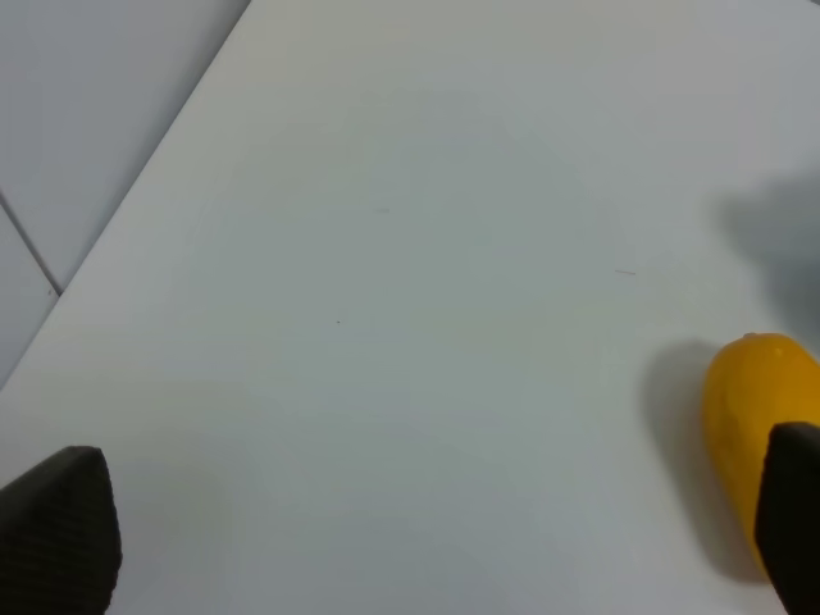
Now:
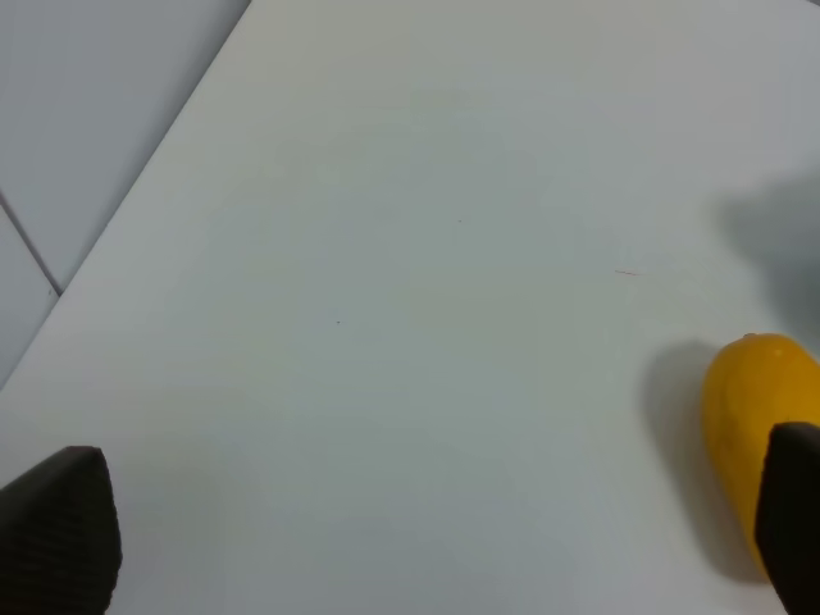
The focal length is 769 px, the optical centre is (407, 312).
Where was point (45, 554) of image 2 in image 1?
on the gripper
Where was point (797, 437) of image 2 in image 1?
on the gripper
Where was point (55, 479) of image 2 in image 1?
on the gripper
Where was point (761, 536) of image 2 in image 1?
on the gripper
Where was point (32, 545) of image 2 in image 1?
on the gripper
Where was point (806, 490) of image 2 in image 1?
on the gripper
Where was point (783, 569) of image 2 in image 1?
on the gripper
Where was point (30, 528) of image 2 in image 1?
on the gripper
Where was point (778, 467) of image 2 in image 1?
on the gripper
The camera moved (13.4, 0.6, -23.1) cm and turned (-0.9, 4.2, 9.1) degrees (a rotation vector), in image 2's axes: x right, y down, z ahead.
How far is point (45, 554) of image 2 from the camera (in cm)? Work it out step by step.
Match in image 1: it moves with the camera, so can't triangulate
Depth by eye ≈ 9.7 cm
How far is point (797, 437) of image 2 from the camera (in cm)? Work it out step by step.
Match in image 1: it moves with the camera, so can't triangulate
Depth by eye ≈ 11.5 cm
